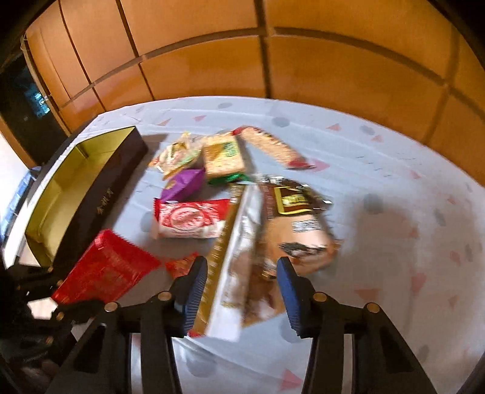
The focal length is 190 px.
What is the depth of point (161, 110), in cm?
38.7
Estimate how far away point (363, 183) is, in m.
0.21
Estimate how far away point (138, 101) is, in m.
0.50
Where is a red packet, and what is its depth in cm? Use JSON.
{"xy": [95, 270], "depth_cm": 11.7}
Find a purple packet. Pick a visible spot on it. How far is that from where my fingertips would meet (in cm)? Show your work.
Where the fingertips would meet: pixel (243, 263), depth ≈ 12.9 cm
Purple packet: pixel (184, 184), depth ≈ 19.1 cm
Forward = object depth - fingertip depth = 19.1 - 12.9 = 6.2 cm
Right of the fingertips ≈ -6.2 cm
Down from the fingertips ≈ -6.6 cm
Total distance = sqrt(forward^2 + right^2 + down^2) = sqrt(6.2^2 + (-6.2)^2 + (-6.6)^2) = 11.0 cm
